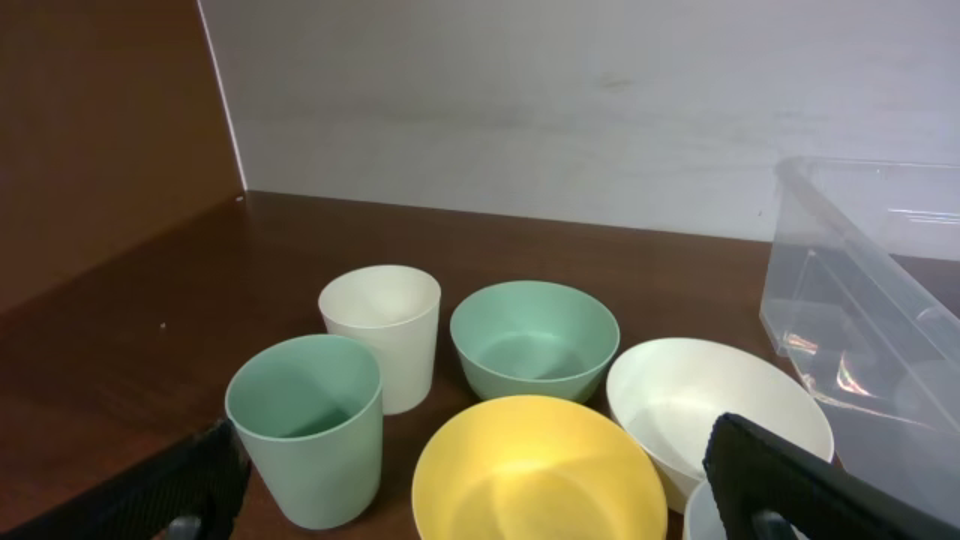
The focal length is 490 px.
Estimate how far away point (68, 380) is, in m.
0.37
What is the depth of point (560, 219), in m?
0.63
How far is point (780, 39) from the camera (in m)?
0.48
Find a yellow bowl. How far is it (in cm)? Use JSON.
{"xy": [531, 473], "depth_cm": 28.7}
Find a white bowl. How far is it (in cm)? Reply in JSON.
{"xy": [681, 380], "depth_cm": 34.1}
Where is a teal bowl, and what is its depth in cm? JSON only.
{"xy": [534, 330], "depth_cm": 40.9}
